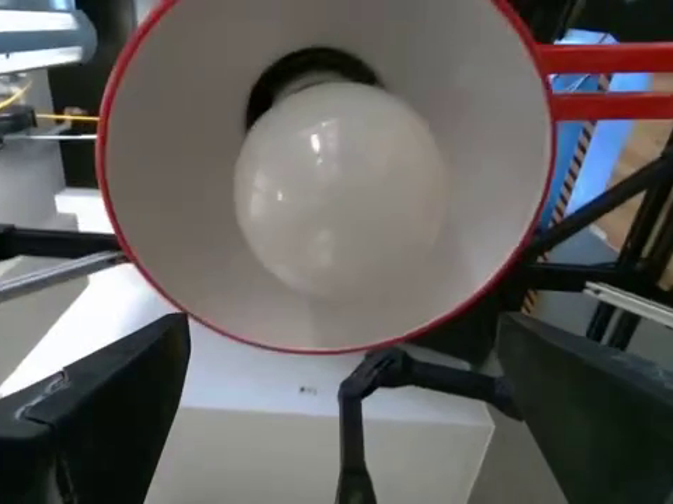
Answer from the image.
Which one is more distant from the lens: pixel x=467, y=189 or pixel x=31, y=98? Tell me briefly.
Pixel x=31, y=98 is the farther one.
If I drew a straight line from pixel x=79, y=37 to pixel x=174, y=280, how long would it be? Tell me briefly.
Just about 219.9 cm.
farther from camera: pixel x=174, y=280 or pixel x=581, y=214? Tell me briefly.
It would be pixel x=581, y=214.
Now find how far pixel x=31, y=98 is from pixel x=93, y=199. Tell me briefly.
roughly 80.3 cm
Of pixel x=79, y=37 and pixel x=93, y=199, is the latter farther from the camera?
yes
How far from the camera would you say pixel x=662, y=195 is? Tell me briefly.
69.3 cm from the camera.
